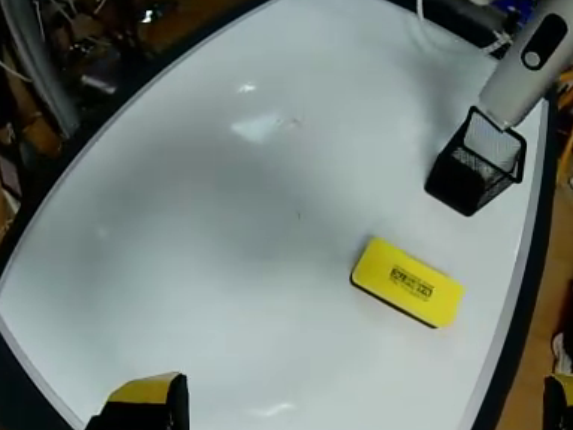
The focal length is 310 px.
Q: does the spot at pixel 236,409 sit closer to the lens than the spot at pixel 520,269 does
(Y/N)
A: Y
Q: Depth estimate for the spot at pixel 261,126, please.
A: ~38.3 centimetres
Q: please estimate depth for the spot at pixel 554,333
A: ~96.5 centimetres
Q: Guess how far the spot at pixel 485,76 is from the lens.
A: ~46.3 centimetres
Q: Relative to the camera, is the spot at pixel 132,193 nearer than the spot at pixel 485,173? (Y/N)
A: N
